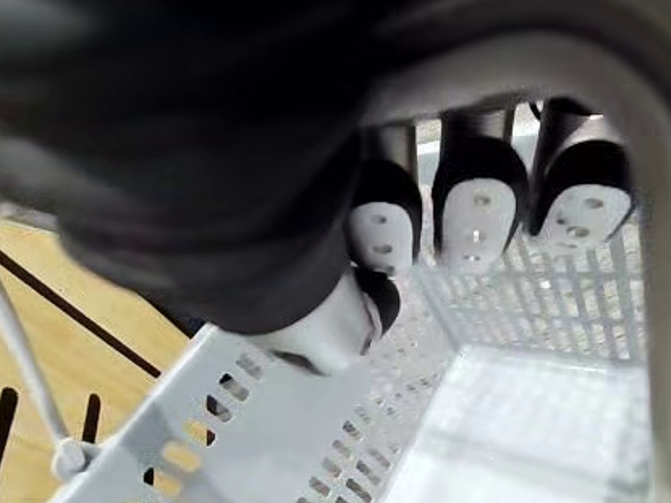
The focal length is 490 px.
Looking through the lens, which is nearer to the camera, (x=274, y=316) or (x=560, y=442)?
(x=274, y=316)

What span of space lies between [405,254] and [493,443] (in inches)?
11.02

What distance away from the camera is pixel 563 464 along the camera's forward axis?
296 millimetres

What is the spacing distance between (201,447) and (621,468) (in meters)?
0.245

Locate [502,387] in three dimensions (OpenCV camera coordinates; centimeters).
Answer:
(12.7, 10.3, 35.6)

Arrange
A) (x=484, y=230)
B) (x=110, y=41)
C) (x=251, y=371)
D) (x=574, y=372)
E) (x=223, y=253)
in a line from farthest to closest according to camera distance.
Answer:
(x=574, y=372) > (x=251, y=371) > (x=484, y=230) > (x=223, y=253) > (x=110, y=41)

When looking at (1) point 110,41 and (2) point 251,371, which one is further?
(2) point 251,371

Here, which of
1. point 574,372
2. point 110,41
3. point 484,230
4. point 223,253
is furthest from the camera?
point 574,372

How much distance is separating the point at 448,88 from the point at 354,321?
55 mm

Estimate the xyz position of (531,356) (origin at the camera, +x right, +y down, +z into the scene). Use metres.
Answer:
(0.151, 0.081, 0.360)

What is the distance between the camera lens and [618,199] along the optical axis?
0.090m

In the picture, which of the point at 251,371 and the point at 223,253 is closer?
the point at 223,253

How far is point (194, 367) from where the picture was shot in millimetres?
230

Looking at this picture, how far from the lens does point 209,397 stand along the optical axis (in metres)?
0.239

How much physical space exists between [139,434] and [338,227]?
0.580ft

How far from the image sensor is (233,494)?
0.817 ft

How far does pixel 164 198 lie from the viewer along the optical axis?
6.3 cm

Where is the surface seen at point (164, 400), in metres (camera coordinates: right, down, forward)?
(-0.076, 0.066, 0.222)

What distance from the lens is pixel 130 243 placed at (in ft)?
0.229

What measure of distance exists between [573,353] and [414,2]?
0.336 metres

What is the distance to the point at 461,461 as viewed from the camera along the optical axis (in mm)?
332

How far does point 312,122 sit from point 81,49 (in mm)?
25

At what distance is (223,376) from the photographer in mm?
249
